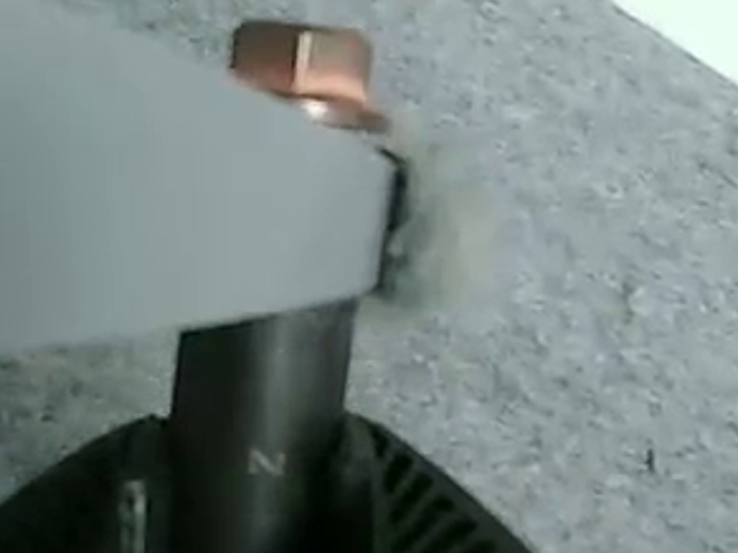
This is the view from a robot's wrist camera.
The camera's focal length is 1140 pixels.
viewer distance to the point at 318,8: 38.7 centimeters
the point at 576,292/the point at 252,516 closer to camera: the point at 252,516
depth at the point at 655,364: 32.1 centimeters
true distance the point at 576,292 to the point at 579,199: 4.6 centimeters
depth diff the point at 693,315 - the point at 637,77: -9.1 centimeters
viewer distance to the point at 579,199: 36.4 centimeters
